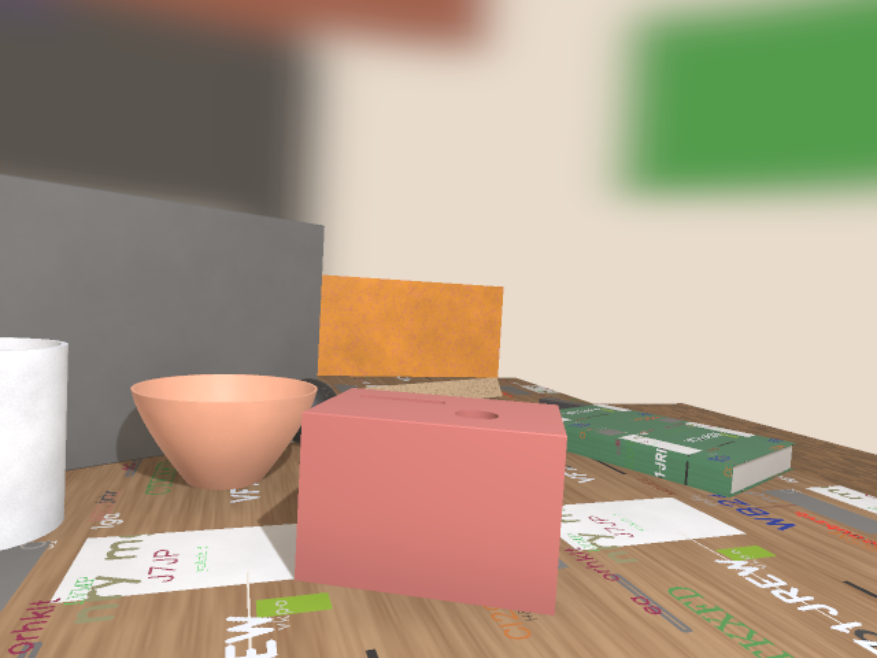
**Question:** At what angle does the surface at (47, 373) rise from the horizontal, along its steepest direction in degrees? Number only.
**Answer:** 90

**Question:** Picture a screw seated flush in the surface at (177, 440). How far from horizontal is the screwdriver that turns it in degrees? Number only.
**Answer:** 29

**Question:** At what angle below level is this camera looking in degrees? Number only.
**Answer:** 3

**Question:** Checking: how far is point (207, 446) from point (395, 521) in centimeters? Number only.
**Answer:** 16

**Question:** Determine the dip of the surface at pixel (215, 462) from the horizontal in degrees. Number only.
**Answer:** 57

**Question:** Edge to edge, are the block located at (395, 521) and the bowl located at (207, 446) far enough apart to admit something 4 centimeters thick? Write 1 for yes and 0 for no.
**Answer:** 1

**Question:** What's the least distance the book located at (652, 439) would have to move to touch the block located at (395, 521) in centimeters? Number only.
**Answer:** 18

